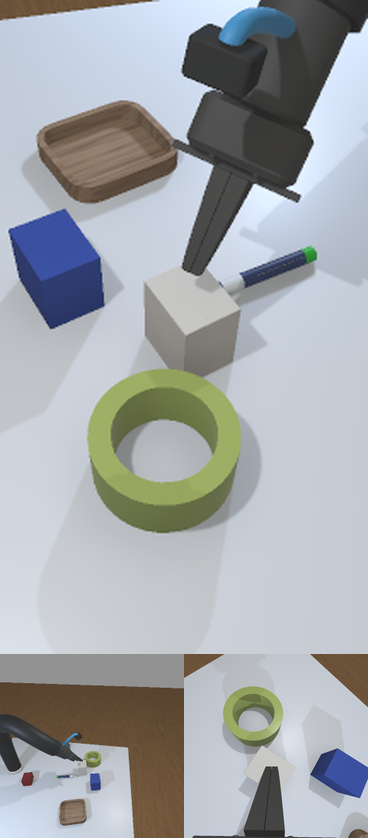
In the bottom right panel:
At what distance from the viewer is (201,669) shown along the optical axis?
0.947ft

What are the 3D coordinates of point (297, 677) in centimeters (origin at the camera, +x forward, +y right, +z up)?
(30.6, 5.4, 17.4)

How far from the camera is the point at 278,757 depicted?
0.18 m

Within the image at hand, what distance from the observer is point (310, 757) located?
10.31 inches

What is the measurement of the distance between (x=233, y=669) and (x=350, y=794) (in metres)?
0.36

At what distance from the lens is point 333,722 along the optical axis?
0.936 feet

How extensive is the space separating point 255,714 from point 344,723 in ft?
0.69

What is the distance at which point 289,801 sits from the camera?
0.784 feet

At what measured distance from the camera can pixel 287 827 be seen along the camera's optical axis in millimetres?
228

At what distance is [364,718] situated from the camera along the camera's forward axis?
29.4 cm

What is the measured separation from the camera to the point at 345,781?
192mm

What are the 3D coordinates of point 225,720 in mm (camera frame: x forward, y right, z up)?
(216, -88, 45)

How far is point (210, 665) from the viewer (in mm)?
293

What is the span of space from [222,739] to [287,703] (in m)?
0.17

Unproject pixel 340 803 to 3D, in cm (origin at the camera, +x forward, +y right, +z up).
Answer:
(24.5, 13.2, -11.8)

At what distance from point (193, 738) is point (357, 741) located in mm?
360
